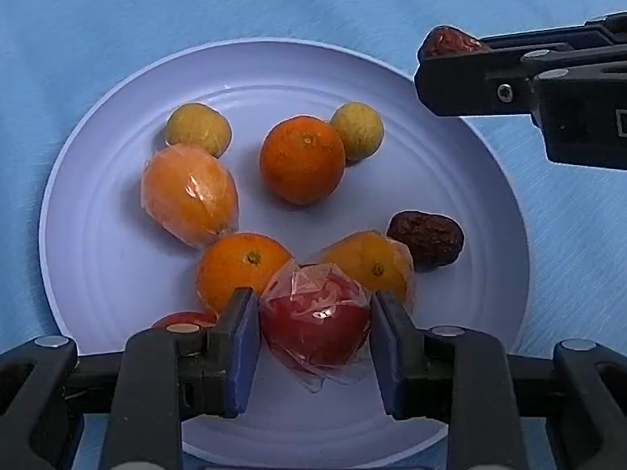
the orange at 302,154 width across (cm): 3.6
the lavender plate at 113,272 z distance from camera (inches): 8.8
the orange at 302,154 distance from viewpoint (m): 0.248
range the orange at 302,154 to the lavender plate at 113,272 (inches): 3.6
